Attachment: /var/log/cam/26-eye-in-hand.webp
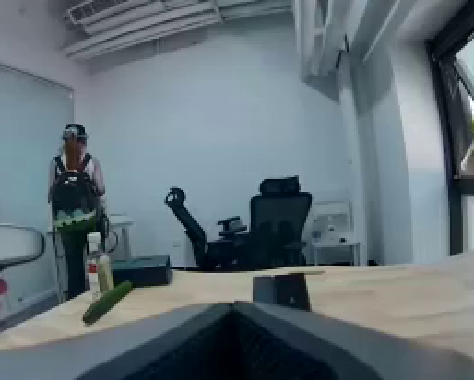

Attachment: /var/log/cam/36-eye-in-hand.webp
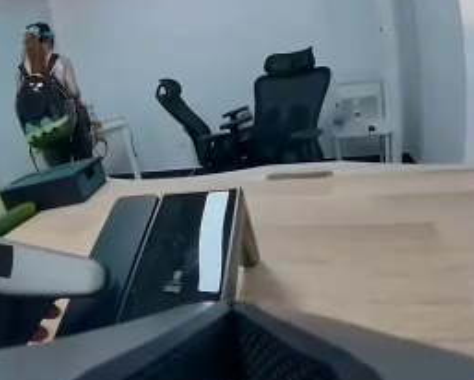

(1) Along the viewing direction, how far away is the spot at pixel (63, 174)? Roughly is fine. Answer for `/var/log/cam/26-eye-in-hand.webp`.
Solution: 6 feet
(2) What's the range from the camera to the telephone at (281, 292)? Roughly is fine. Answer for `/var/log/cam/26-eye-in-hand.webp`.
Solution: 2 feet
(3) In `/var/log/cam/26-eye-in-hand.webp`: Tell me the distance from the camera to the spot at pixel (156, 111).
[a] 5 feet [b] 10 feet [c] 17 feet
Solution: b
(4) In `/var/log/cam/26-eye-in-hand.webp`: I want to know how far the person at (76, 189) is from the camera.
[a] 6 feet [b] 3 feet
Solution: a
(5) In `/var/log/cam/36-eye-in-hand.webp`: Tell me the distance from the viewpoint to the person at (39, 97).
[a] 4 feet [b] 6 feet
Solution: a
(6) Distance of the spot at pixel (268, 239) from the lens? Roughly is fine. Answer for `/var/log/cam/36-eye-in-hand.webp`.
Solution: 1 foot
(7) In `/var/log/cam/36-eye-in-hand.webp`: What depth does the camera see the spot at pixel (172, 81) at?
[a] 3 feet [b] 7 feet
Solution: b
